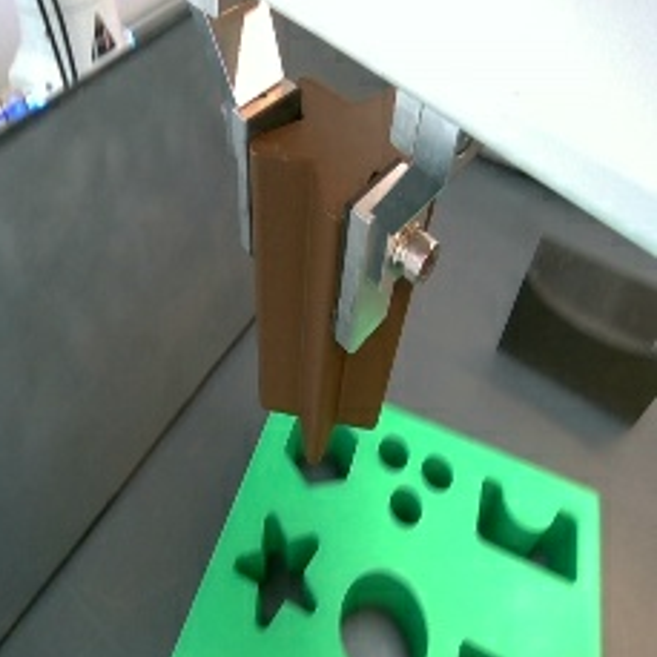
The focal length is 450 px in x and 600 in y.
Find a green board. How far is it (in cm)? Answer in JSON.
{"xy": [483, 563], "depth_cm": 28.4}
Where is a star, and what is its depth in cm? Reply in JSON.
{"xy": [279, 566], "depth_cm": 33.3}
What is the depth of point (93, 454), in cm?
35.8
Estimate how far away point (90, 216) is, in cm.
36.7
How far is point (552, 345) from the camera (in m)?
0.394
